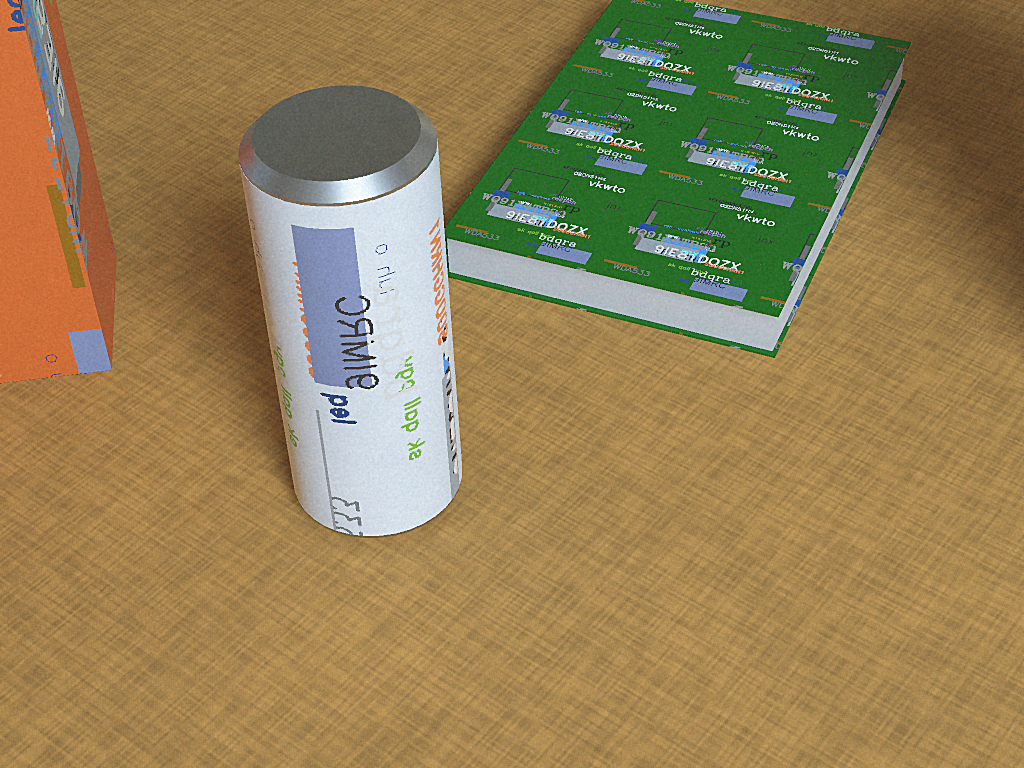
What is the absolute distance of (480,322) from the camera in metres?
0.61

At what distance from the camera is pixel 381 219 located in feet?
1.48

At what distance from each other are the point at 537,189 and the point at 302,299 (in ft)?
0.60

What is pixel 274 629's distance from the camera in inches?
20.06

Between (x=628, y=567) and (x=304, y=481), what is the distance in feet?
0.33

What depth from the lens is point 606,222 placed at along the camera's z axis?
2.027 ft

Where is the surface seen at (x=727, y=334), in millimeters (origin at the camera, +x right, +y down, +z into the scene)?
(74, -17, 594)

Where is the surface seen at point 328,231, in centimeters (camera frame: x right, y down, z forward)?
(-4.8, -4.0, 45.1)

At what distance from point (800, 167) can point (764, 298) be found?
77 millimetres

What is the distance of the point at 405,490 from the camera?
0.52 metres

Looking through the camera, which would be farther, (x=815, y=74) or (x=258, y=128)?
(x=815, y=74)

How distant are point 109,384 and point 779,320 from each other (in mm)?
228

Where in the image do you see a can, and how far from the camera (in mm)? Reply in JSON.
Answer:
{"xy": [357, 305], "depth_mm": 468}

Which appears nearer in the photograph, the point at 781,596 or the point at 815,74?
the point at 781,596

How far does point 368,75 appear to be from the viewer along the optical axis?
0.73m

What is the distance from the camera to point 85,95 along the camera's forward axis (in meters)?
0.73

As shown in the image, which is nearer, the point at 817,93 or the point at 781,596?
the point at 781,596

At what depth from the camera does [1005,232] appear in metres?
0.64
